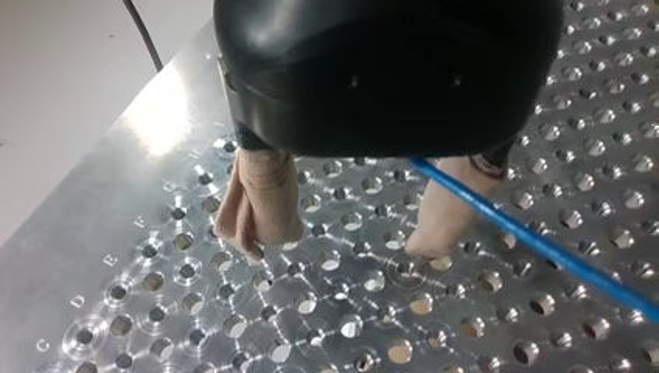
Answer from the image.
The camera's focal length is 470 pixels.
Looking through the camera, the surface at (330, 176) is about 215 millimetres away.
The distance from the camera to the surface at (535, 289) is 182 millimetres.
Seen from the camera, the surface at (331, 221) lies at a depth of 203 millimetres.
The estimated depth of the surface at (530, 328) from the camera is 175 millimetres.
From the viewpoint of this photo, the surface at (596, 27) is 248 millimetres away.
